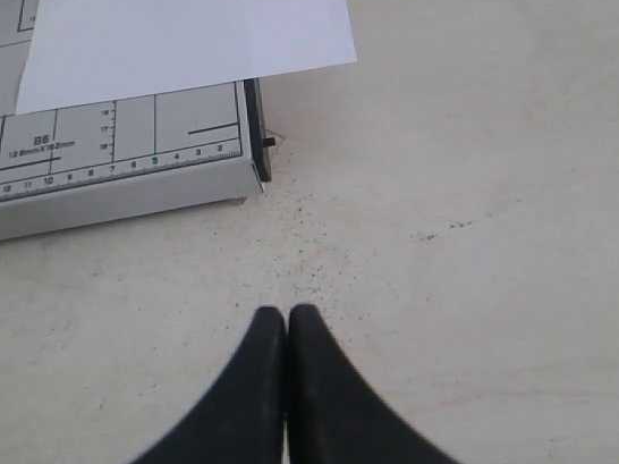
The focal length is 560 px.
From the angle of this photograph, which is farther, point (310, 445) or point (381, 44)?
point (381, 44)

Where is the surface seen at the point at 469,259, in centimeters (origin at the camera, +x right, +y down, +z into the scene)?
(6.9, 1.1, 24.5)

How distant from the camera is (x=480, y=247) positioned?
0.809 feet

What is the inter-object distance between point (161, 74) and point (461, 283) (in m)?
0.17

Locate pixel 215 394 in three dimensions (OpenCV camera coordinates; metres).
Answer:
(-0.014, 0.024, 0.083)

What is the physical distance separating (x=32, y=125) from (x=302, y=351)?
22.4cm

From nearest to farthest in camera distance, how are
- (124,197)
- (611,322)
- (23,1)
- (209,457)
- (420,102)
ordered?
(209,457)
(611,322)
(124,197)
(420,102)
(23,1)

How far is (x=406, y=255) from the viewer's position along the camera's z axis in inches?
9.82

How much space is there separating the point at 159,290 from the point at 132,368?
3.5 cm

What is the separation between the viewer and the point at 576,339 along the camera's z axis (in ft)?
0.74

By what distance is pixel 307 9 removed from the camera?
27.5 cm

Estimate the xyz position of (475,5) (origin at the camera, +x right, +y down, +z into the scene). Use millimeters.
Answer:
(90, -124, 303)

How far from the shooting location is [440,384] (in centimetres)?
22.6

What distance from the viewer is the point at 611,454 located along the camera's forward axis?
0.686ft

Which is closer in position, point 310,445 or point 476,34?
point 310,445

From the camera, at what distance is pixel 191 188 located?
25.4 cm

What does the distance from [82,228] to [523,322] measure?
0.21m

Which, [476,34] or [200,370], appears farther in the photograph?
[476,34]

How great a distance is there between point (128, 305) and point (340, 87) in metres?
0.15

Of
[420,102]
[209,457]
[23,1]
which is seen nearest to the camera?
[209,457]

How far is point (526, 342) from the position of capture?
22.8cm

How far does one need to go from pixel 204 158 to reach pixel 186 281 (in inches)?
2.31

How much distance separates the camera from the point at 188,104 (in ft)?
0.84
